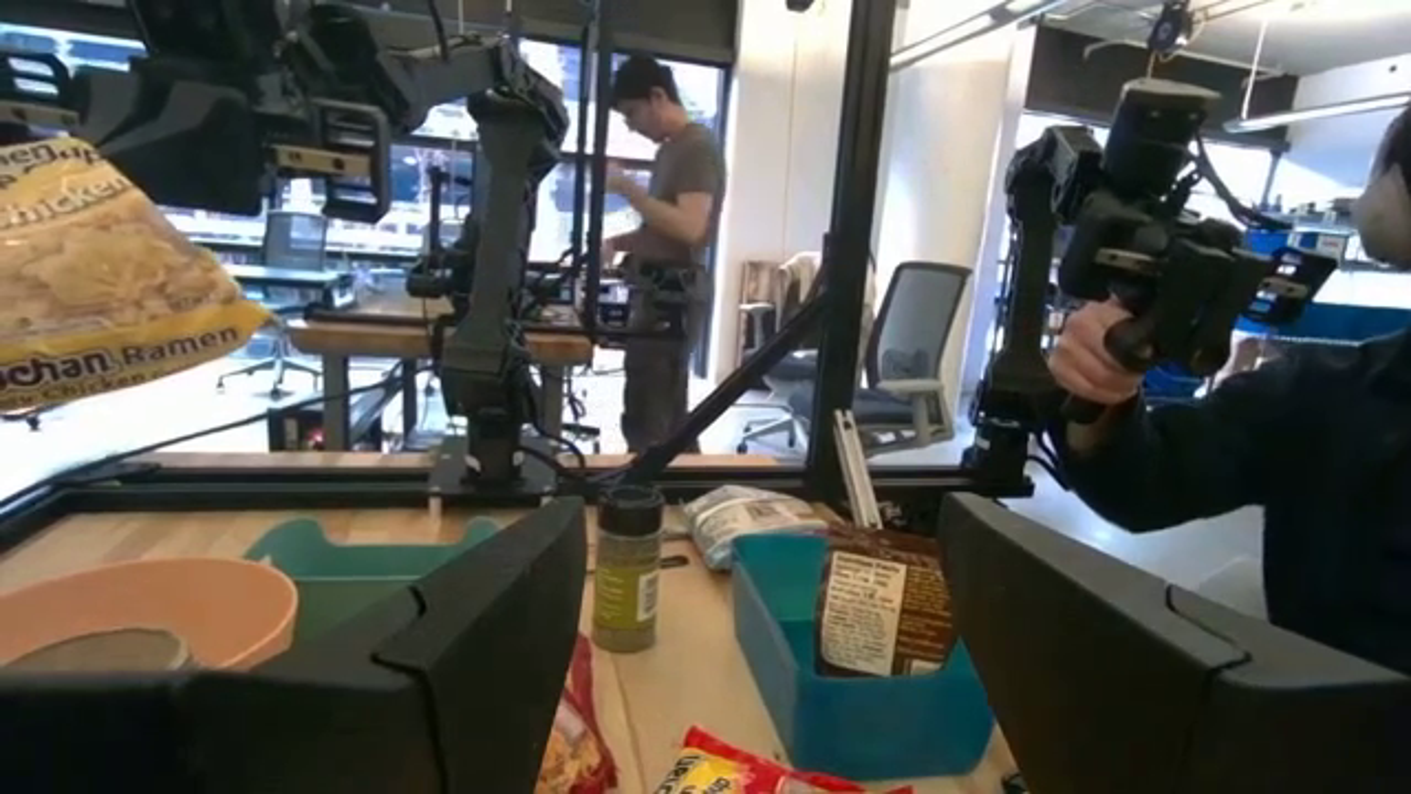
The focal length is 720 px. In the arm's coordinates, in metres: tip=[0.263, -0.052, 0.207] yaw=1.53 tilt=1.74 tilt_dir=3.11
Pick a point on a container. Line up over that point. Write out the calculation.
Container: at (869, 728)
Going straight down, the gripper lands: below the image
Error right in the image ≈ 0.085 m
Error up in the image ≈ 0.230 m
Image right, in the arm's axes = (cos(yaw), sin(yaw)) = (cos(1.53), sin(1.53)) = (0.041, 0.999)
Image up, in the arm's axes = (-sin(yaw), cos(yaw)) = (-0.999, 0.041)
Move = error right * image right + error up * image up = 0.085 * (0.041, 0.999) + 0.230 * (-0.999, 0.041) = (-0.226, 0.094) m
New position = tip + move = (0.263, -0.052) + (-0.226, 0.094) = (0.037, 0.042) m
Length of the move = sqrt((-0.226)^2 + 0.094^2) = 0.245 m
Lined up already (within 0.02 m)? 0.245 >= 0.02, so no
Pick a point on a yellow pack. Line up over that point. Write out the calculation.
Yellow pack: at (124, 307)
Going straight down, the gripper lands: below the image
Error right in the image ≈ -0.218 m
Error up in the image ≈ 0.144 m
Image right, in the arm's axes = (cos(yaw), sin(yaw)) = (cos(1.53), sin(1.53)) = (0.041, 0.999)
Image up, in the arm's axes = (-sin(yaw), cos(yaw)) = (-0.999, 0.041)
Move = error right * image right + error up * image up = -0.218 * (0.041, 0.999) + 0.144 * (-0.999, 0.041) = (-0.153, -0.212) m
New position = tip + move = (0.263, -0.052) + (-0.153, -0.212) = (0.110, -0.264) m
Length of the move = sqrt((-0.153)^2 + (-0.212)^2) = 0.261 m
Lined up already (within 0.02 m)? 0.261 >= 0.02, so no
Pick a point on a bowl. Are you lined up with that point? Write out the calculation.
Bowl: at (223, 603)
Going straight down, the gripper lands: below the image
Error right in the image ≈ -0.275 m
Error up in the image ≈ 0.268 m
Image right, in the arm's axes = (cos(yaw), sin(yaw)) = (cos(1.53), sin(1.53)) = (0.041, 0.999)
Image up, in the arm's axes = (-sin(yaw), cos(yaw)) = (-0.999, 0.041)
Move = error right * image right + error up * image up = -0.275 * (0.041, 0.999) + 0.268 * (-0.999, 0.041) = (-0.279, -0.264) m
New position = tip + move = (0.263, -0.052) + (-0.279, -0.264) = (-0.016, -0.316) m
Length of the move = sqrt((-0.279)^2 + (-0.264)^2) = 0.384 m
Lined up (within 0.02 m)? 0.384 >= 0.02, so no
